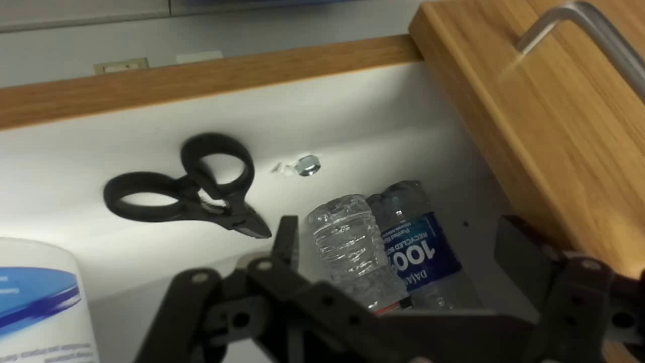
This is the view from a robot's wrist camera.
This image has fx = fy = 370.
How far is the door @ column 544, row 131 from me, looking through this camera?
It's 15.5 cm away.
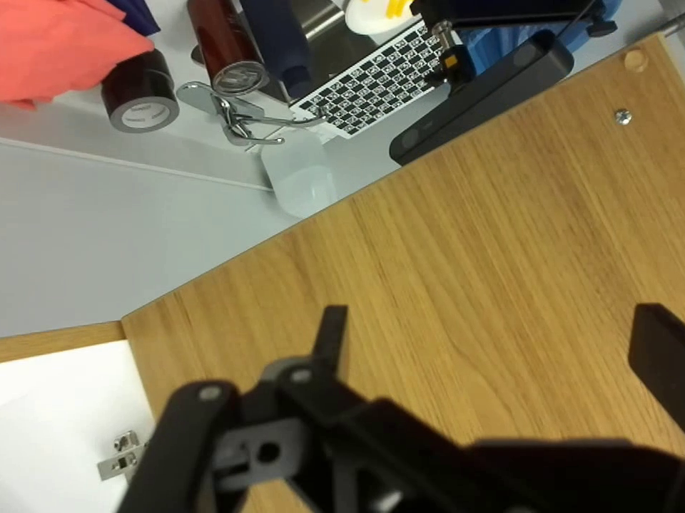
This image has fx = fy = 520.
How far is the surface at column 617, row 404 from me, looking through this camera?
It's 27.9 cm away.
